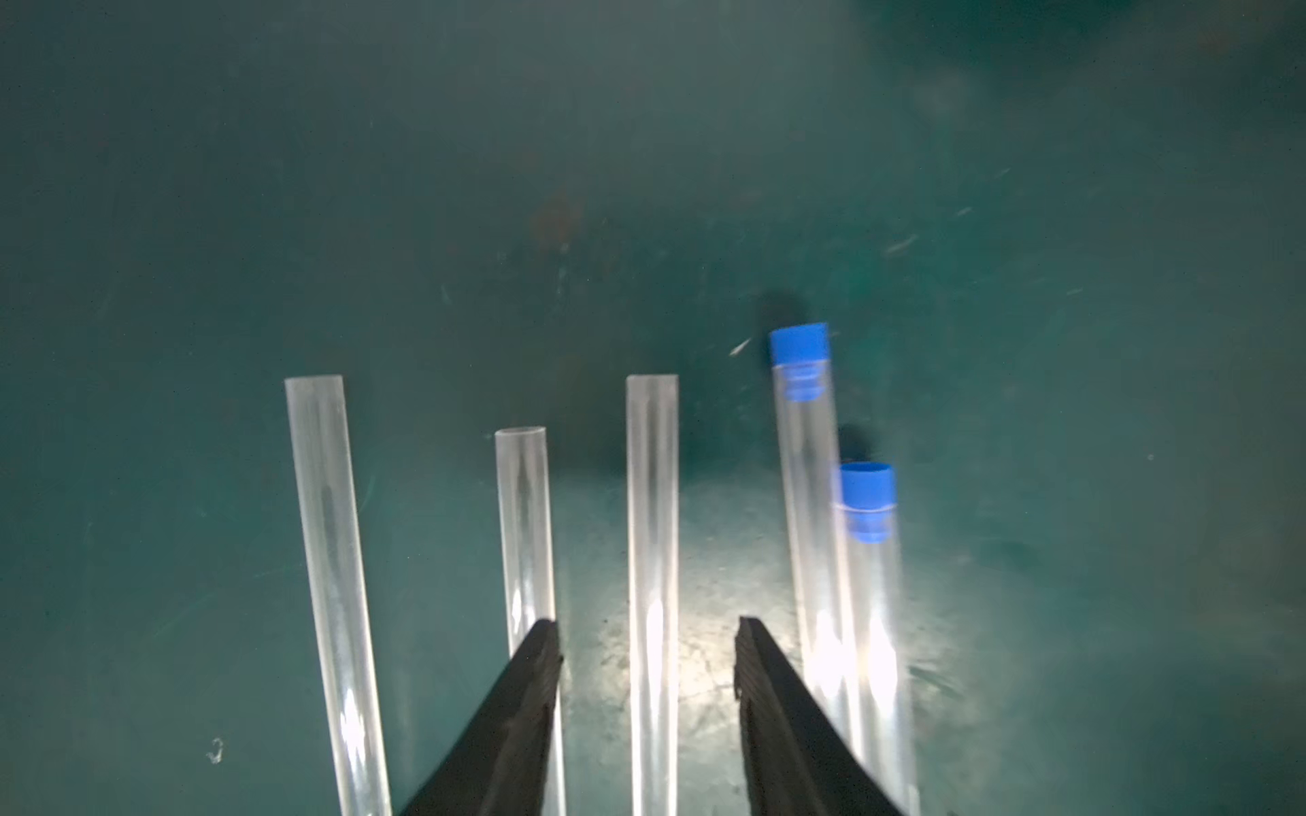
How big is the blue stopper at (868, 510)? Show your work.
Real size ≈ 2.4 cm
Edge pixels: (868, 462), (868, 542)
Apparent size = 542 - 462 = 80 px
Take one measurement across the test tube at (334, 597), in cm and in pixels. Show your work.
Real size ≈ 1.9 cm
Edge pixels: (311, 600), (365, 594)
Apparent size = √((365 - 311)² + (600 - 594)²) = 54 px
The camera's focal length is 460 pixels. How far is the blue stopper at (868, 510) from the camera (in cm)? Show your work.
Distance = focal length · real size / apparent size = 460 · 2.4 / 80 = 13.8 cm
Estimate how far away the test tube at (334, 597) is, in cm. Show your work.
Distance = focal length · real size / apparent size = 460 · 1.9 / 54 = 16.2 cm
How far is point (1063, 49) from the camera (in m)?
0.130
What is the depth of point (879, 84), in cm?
13.4
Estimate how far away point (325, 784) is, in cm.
15.7
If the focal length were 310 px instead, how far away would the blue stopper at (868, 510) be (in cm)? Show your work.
Distance = focal length · real size / apparent size = 310 · 2.4 / 80 = 9.3 cm
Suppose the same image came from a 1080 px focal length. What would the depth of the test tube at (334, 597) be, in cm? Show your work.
Distance = focal length · real size / apparent size = 1080 · 1.9 / 54 = 38.0 cm
